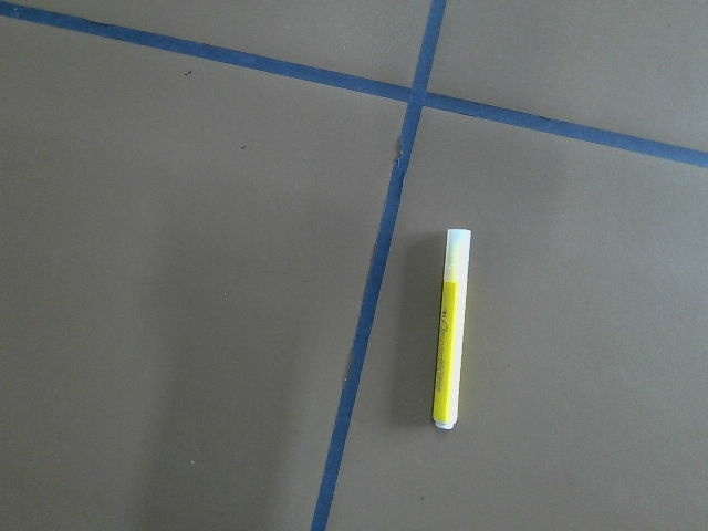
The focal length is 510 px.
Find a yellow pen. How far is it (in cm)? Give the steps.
Position in the image: (450, 334)
Opposite edges: (444, 428), (459, 229)
Size in pixels = √((459 − 444)² + (428 − 229)²) = 200 px
True size ≈ 13.4 cm
Depth = focal length × true size ÷ size in pixels = 510 × 13.4 ÷ 200 = 34.2 cm
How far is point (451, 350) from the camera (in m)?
0.34
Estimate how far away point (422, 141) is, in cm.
35.6
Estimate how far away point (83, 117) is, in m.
0.36
